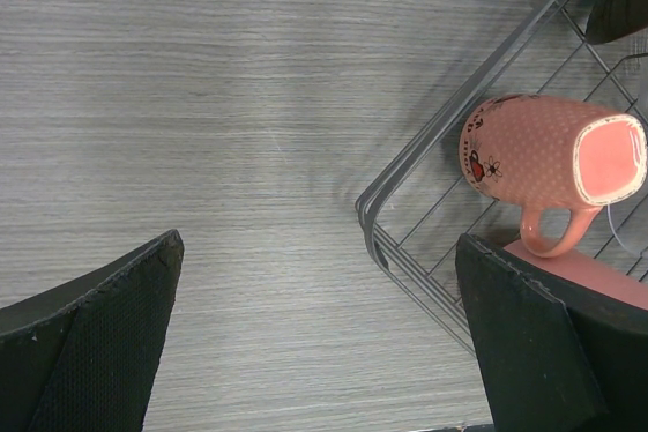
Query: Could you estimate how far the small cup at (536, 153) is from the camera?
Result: 0.227 m
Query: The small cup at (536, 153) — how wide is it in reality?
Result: 0.075 m
